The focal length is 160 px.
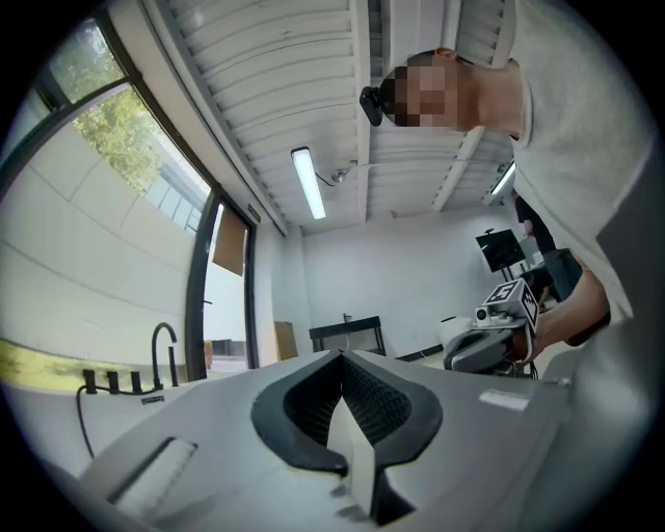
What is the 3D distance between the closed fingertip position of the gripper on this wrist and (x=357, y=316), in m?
2.504

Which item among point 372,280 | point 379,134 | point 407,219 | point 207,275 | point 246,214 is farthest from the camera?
point 407,219

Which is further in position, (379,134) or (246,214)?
(246,214)

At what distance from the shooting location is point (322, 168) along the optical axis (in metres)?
2.026

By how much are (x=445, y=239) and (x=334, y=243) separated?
231.2 centimetres

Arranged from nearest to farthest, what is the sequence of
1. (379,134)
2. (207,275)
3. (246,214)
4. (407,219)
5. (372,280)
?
(207,275), (379,134), (246,214), (372,280), (407,219)

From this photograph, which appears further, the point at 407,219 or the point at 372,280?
the point at 407,219

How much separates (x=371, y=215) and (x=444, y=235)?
5.277ft

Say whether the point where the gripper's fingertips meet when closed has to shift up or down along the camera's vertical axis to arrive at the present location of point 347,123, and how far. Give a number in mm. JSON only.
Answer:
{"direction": "up", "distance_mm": 1780}

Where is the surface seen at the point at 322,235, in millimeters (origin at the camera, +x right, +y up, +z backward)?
(-240, 661, -3150)

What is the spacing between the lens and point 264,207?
88.18 inches

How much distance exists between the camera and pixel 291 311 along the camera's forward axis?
2415 millimetres

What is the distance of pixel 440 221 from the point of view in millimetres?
3007

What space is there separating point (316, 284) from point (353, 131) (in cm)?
237.5

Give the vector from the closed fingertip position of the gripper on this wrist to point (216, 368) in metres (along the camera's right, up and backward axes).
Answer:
(-1.105, -0.887, -0.996)

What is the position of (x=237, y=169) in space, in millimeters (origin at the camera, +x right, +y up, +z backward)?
(-1187, 1201, -1558)

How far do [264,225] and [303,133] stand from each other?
1.532 meters

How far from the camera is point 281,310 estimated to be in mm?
2135

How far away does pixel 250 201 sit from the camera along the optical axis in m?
1.988

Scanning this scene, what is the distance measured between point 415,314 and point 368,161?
2.446m

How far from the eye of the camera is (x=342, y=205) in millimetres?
2759

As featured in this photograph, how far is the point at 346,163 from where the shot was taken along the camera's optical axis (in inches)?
78.99

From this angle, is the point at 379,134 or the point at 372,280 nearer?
the point at 379,134

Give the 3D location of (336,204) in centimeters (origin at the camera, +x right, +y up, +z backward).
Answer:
(3.2, 114.7, -270.6)

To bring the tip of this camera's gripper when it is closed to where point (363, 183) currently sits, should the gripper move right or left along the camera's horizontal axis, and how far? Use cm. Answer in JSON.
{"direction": "right", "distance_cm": 43.3}

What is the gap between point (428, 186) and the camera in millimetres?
2582

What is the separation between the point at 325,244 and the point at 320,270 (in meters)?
0.555
